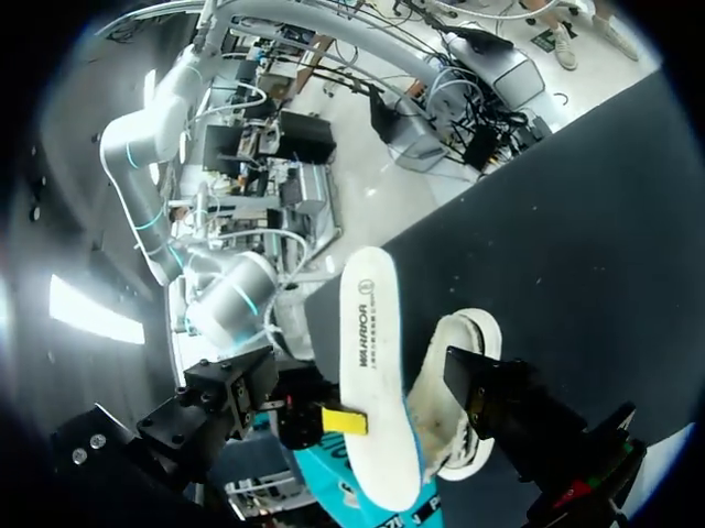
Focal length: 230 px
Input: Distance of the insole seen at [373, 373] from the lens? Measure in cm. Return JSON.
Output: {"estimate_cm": 16.7}
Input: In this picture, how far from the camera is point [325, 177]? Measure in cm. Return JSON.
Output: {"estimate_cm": 201.9}
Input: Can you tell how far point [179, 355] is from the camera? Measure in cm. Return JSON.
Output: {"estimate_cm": 349.0}
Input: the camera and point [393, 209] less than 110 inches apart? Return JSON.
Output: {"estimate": true}
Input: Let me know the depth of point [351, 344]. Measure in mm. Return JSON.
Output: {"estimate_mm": 189}
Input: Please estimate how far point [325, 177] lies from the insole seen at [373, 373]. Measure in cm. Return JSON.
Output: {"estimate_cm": 209.9}
